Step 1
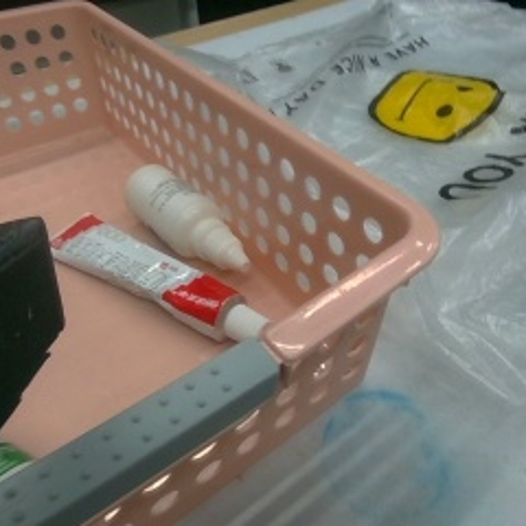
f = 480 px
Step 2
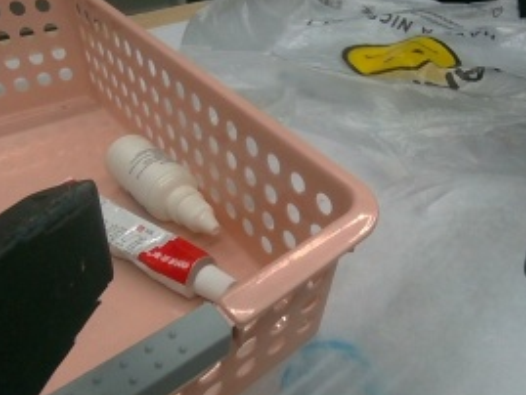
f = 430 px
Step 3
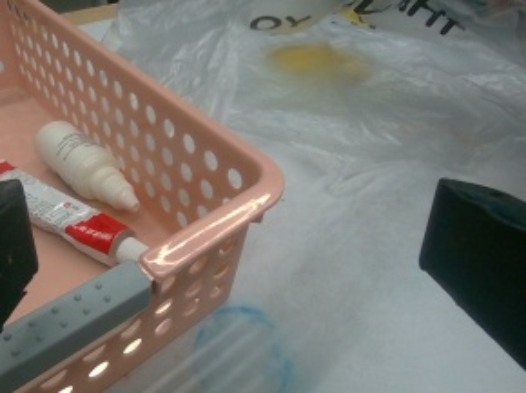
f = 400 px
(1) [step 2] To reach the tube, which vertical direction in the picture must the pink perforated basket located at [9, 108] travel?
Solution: down
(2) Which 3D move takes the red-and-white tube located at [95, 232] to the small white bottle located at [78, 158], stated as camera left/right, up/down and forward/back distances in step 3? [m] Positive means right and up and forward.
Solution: (-0.016, 0.042, 0.024)
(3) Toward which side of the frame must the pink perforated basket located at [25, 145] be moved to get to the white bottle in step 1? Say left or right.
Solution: right
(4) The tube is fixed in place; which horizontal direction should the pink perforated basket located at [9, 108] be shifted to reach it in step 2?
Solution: right
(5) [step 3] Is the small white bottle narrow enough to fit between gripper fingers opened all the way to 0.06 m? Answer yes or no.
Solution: yes
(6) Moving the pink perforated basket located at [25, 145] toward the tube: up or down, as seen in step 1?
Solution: down
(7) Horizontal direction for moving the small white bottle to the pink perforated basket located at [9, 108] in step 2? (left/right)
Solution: left
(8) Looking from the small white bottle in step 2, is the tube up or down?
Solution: down
